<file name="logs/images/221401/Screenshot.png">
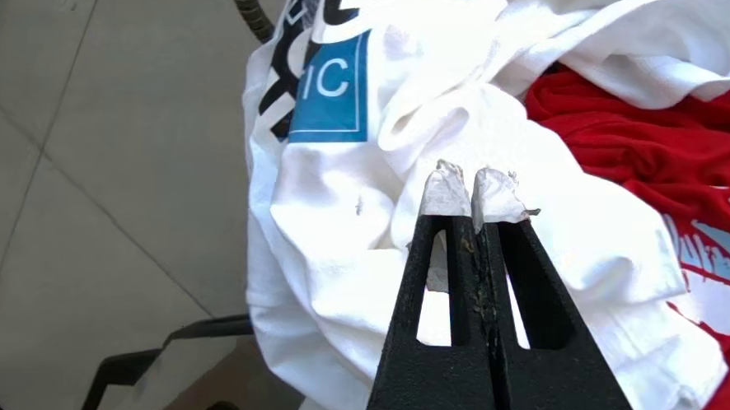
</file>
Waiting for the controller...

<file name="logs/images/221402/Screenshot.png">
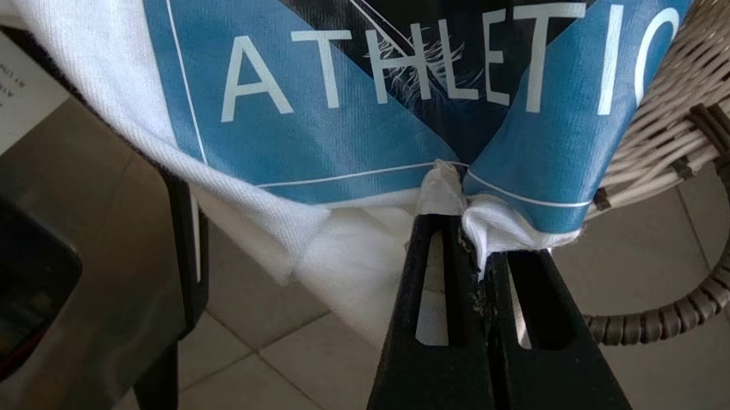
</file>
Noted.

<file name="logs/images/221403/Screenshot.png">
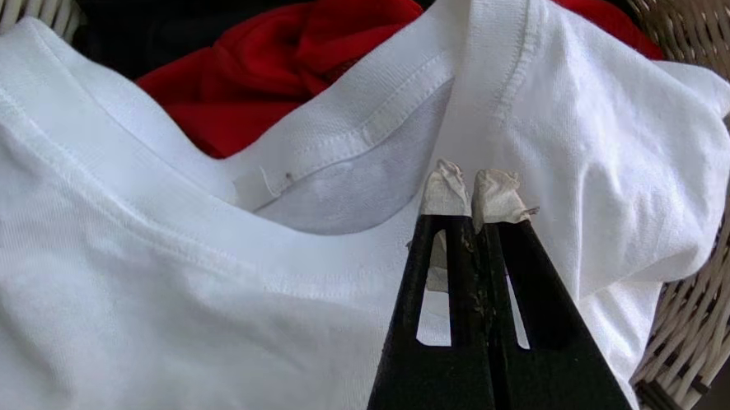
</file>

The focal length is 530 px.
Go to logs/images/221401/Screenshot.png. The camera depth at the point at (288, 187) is 22.5 centimetres.
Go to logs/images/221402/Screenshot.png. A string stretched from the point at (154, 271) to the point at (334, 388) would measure 47.2 centimetres.
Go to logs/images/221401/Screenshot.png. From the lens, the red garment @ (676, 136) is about 21.9 centimetres away.
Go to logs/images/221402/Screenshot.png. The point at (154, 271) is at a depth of 35.0 centimetres.
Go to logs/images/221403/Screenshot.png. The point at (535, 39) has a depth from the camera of 14.5 centimetres.
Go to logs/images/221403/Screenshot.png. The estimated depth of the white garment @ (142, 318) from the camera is 14.7 centimetres.
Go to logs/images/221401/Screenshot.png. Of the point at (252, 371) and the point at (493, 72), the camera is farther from the point at (252, 371).
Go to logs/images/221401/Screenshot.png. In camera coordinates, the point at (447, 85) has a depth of 21.7 centimetres.
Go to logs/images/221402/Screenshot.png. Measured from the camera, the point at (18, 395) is 39.1 centimetres away.
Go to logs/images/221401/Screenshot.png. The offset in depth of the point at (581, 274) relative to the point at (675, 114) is -3.1 centimetres.
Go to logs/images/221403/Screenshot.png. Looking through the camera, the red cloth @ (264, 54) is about 18.7 centimetres away.
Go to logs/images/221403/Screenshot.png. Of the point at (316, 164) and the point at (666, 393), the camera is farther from the point at (666, 393).
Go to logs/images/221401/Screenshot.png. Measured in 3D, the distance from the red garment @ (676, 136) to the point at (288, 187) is 16.8 centimetres.
